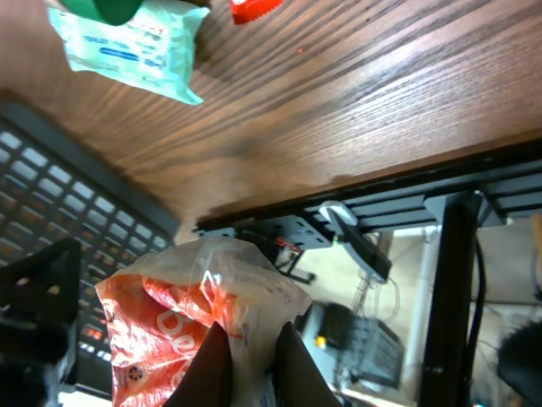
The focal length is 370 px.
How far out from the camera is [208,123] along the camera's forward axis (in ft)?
1.184

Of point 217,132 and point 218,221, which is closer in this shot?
point 217,132

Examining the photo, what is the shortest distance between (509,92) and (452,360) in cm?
17.0

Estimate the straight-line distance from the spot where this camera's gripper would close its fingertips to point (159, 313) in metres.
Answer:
0.034

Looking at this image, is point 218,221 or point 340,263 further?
point 340,263

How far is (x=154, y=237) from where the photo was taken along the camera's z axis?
1.854ft

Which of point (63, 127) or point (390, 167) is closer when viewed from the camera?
point (390, 167)

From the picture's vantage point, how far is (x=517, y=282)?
1.855 m

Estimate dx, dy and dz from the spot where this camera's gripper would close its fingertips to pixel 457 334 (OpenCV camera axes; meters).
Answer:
(0.125, 0.050, 0.147)

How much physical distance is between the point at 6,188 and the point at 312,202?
0.363 meters

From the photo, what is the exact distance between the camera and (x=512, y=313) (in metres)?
2.112

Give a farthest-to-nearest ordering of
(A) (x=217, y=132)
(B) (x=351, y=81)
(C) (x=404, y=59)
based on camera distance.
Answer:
(A) (x=217, y=132), (B) (x=351, y=81), (C) (x=404, y=59)

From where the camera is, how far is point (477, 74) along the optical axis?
22.7cm

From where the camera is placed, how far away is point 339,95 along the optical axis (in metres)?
0.277

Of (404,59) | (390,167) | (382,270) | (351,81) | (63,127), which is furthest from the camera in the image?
(63,127)

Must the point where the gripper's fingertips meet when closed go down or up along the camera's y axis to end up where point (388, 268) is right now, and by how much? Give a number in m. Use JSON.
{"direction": "down", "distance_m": 0.038}

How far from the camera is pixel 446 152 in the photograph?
0.290m

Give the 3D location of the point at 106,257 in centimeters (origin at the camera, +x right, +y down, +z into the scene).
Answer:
(-22.8, 7.4, 49.8)

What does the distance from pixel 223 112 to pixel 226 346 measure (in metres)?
0.288

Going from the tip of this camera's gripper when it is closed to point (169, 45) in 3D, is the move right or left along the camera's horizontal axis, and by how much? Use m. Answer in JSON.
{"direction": "left", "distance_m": 0.067}

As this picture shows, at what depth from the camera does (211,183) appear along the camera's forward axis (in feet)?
1.517

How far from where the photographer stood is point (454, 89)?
241 millimetres

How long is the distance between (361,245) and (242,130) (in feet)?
0.566

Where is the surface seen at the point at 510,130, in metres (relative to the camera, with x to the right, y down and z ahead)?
(0.162, -0.049, 0.253)

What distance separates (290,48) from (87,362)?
0.442m

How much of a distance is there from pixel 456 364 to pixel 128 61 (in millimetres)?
306

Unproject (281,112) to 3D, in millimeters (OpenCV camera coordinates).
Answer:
(9, -77, 312)
